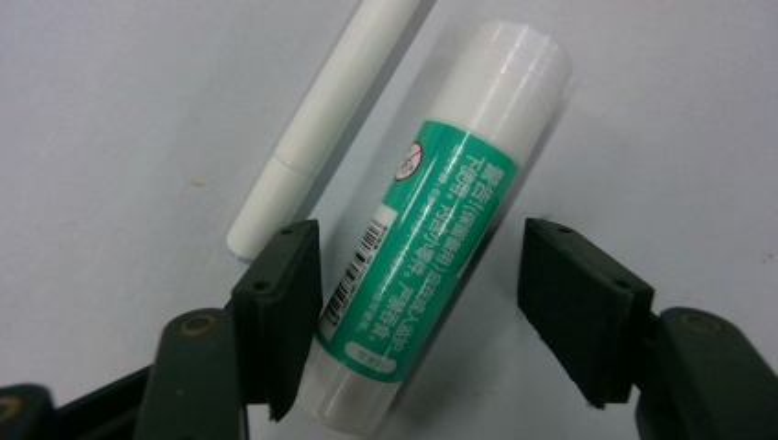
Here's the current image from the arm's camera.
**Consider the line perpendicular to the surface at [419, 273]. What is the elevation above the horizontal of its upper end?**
79°

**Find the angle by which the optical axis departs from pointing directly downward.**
6°

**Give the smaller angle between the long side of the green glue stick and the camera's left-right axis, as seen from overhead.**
62°

